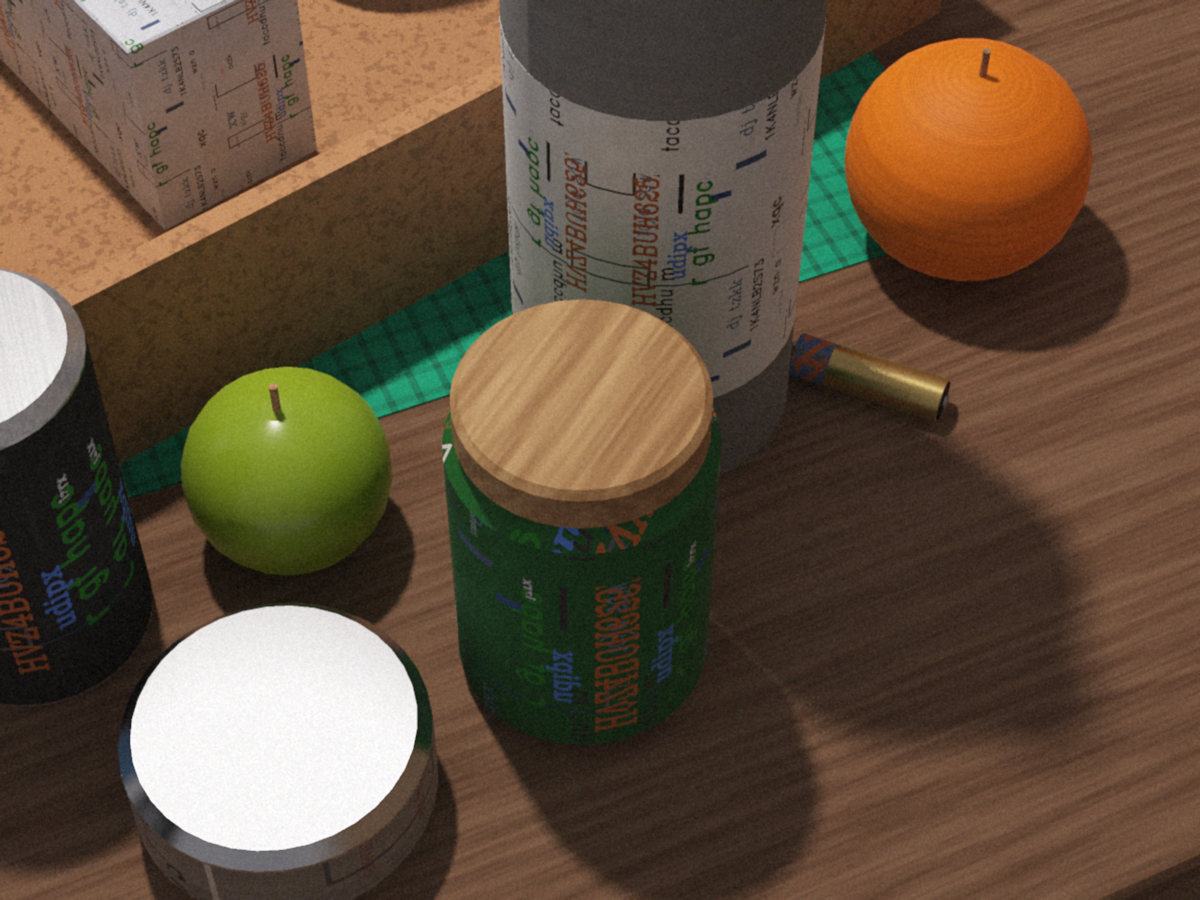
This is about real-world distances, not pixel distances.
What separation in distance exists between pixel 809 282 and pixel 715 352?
11.1cm

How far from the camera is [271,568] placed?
66.0 centimetres

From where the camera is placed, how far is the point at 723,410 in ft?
2.234

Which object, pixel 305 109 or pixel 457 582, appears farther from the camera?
pixel 305 109

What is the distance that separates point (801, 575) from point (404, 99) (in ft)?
0.803

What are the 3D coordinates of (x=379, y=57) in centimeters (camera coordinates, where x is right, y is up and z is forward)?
(-8.0, 14.3, 82.3)

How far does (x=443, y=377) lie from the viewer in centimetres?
73.1

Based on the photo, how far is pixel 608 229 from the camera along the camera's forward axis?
616 mm

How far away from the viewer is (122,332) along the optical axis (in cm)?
67.0

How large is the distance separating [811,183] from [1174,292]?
5.08 inches

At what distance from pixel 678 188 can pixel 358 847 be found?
19.3cm

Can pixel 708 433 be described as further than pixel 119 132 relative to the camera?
No

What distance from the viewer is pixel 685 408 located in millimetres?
571

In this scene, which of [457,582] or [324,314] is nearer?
[457,582]

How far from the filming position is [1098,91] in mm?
818

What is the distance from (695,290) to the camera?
633 millimetres

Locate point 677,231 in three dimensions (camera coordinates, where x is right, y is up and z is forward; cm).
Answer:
(2.1, 5.9, 61.3)

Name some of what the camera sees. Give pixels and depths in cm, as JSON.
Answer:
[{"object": "jar", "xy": [582, 518], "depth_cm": 56.0}, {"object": "battery", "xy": [869, 377], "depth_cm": 71.6}]
